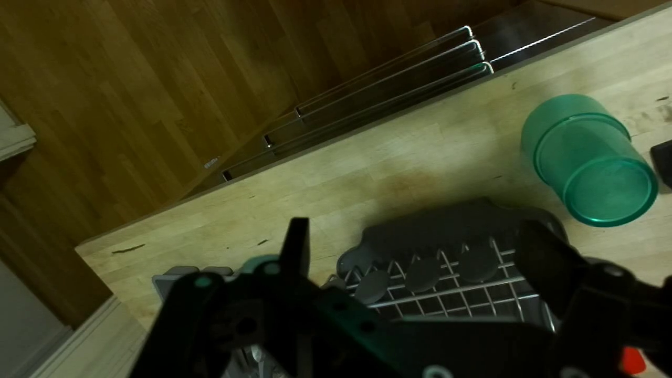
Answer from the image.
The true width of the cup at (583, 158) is 86 millimetres.
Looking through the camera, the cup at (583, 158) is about 319 millimetres away.
